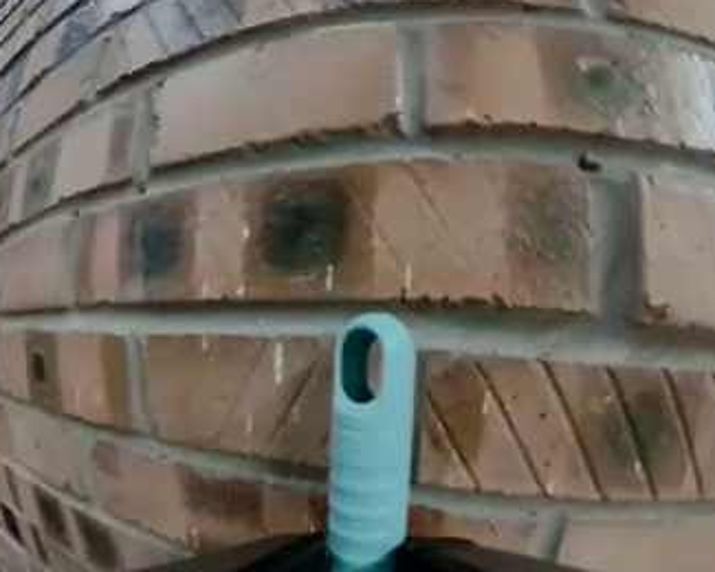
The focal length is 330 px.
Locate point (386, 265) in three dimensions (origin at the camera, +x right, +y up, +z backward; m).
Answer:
(0.010, 0.007, -0.114)

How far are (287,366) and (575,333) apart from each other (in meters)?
0.102

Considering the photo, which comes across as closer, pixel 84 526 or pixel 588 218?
pixel 588 218

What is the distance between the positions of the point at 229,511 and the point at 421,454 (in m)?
0.093

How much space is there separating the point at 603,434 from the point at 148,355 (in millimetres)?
189

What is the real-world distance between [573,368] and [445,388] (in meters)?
0.044

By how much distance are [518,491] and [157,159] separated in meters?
0.203

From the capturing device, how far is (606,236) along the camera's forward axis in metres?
0.098

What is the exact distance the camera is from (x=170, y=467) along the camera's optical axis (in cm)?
13.1

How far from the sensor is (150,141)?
144mm

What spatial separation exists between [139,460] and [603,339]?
211 mm

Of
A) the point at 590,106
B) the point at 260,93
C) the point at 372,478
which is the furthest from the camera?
the point at 260,93

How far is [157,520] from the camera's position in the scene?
13.1 cm

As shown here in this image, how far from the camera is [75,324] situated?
151 mm

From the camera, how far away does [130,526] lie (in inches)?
5.35

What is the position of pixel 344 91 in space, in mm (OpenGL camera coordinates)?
(-5, 73, -123)

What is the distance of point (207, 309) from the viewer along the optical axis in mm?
130

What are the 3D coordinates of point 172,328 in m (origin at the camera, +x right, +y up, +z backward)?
(-0.080, -0.015, -0.133)

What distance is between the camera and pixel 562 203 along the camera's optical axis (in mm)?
103

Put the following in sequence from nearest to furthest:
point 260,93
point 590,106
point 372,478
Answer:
point 372,478
point 590,106
point 260,93

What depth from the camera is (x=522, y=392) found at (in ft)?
0.327

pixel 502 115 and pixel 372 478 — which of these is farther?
pixel 502 115

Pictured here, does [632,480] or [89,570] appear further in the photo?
[89,570]
